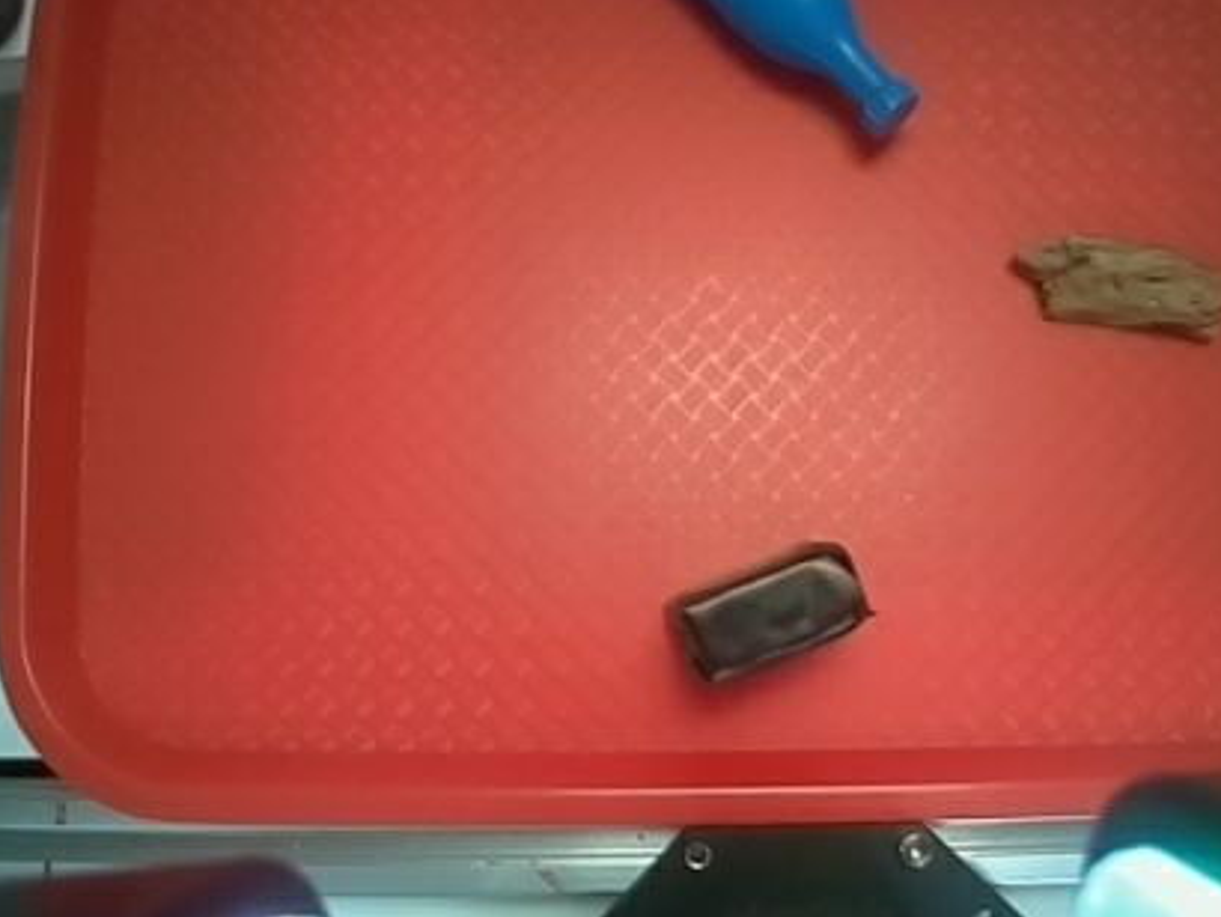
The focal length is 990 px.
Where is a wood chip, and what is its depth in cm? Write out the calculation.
Pixel: (1127, 290)
Opposite edges: (1116, 329), (1127, 241)
Apparent size = sqrt((1127 - 1116)^2 + (329 - 241)^2) = 89 px
Actual size ≈ 2.6 cm
Depth = focal length * actual size / apparent size = 990 * 2.6 / 89 = 28.9 cm
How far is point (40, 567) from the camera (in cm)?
28.0
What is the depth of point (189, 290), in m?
0.298
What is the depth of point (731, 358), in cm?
30.1
